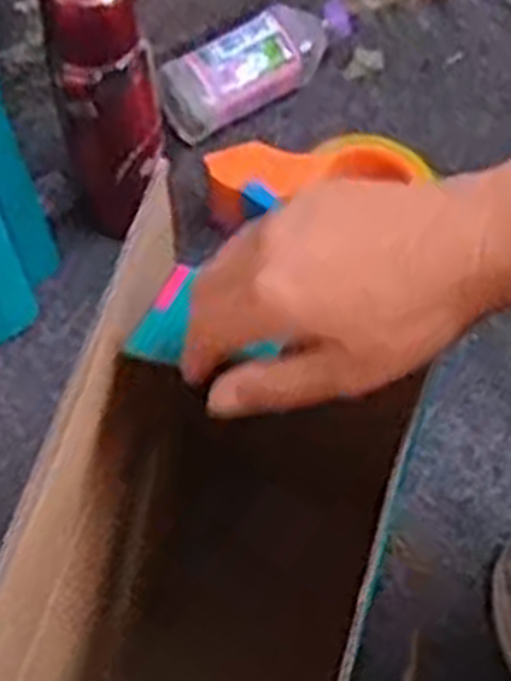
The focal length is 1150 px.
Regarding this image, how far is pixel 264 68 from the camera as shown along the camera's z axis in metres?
0.936

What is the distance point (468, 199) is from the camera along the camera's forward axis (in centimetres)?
40.4

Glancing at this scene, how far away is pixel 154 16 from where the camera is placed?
0.930 metres

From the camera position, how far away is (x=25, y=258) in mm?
856

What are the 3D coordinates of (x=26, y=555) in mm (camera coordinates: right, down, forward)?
(-99, 93, 492)

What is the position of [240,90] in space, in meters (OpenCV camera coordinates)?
(-0.011, -0.195, 0.935)

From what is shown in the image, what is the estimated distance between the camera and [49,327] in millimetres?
890

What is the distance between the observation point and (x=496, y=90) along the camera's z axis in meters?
1.000

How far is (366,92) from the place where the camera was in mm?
988

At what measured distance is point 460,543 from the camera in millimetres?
784

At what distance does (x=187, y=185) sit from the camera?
0.953 metres

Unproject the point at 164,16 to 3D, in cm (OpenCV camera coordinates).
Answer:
(-7.0, -25.0, 93.0)
